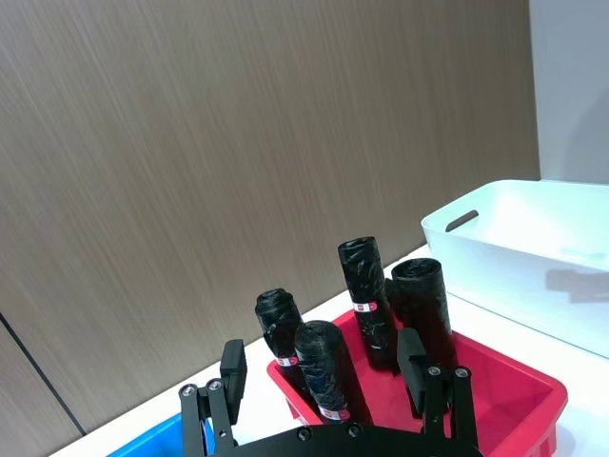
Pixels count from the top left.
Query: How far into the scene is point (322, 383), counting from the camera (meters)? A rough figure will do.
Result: 0.29 m.
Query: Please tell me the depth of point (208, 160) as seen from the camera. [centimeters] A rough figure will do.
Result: The camera is 53 cm from point (208, 160).
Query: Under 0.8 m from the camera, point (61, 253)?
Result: Yes
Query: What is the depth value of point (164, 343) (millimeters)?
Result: Around 542 mm.
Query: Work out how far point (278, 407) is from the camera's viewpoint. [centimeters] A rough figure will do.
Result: 47 cm from the camera.
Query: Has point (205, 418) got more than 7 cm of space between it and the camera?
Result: Yes
